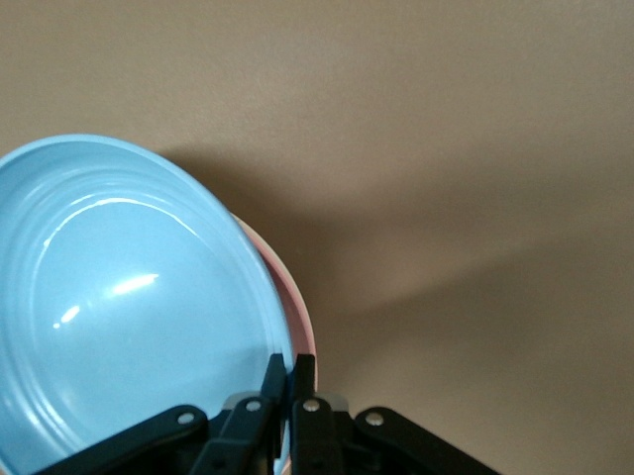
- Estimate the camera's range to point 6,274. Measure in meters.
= 0.167
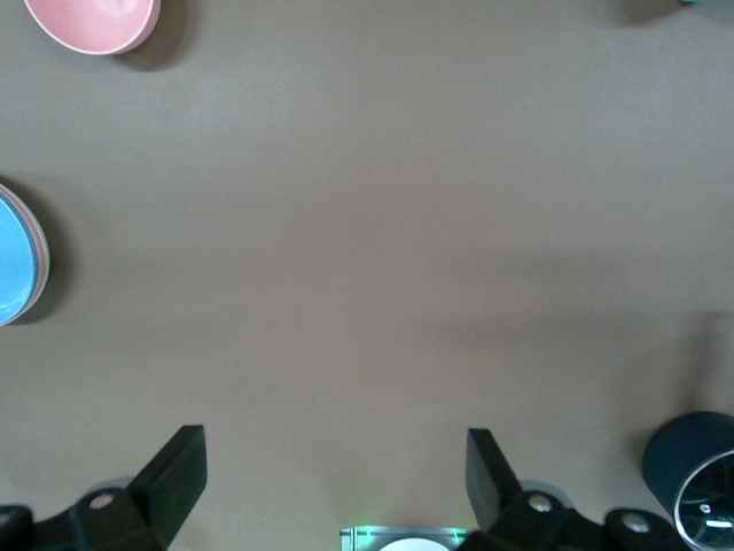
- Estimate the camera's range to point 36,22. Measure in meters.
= 0.497
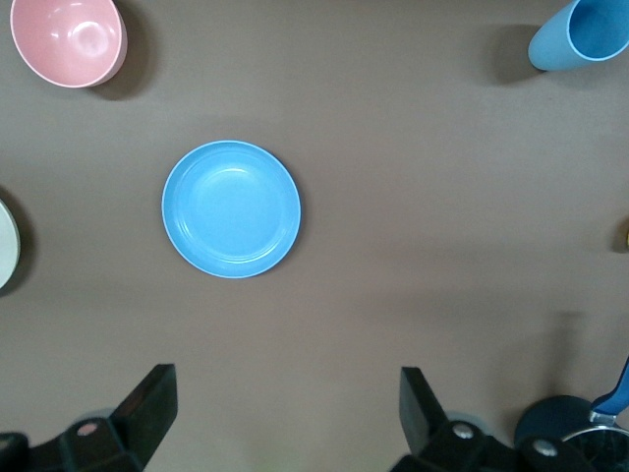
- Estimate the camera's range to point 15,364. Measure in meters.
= 0.613
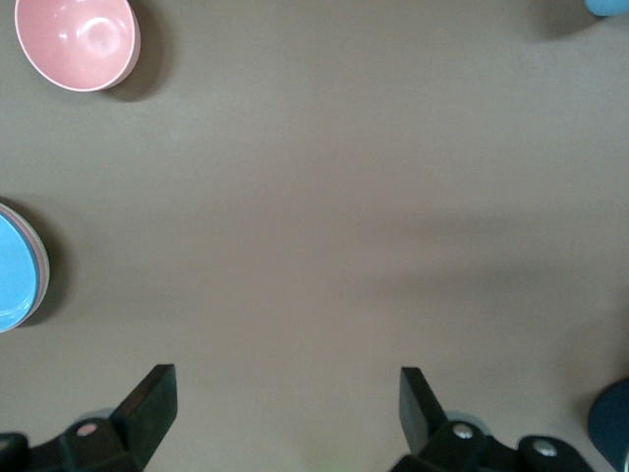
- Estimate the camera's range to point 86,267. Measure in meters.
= 0.549
